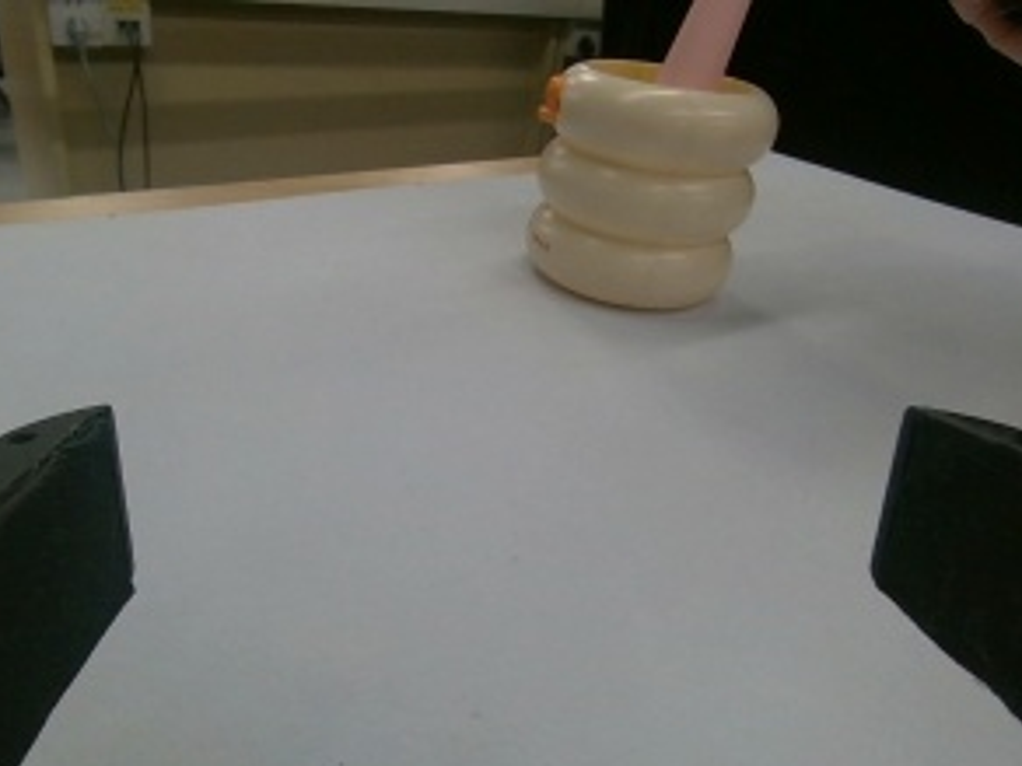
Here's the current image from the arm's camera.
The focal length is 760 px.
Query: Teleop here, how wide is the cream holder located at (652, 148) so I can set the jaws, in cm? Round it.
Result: 10cm
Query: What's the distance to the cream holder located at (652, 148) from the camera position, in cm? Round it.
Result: 32cm
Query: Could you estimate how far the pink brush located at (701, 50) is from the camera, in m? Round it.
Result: 0.33m
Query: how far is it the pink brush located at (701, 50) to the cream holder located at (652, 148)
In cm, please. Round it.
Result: 5cm
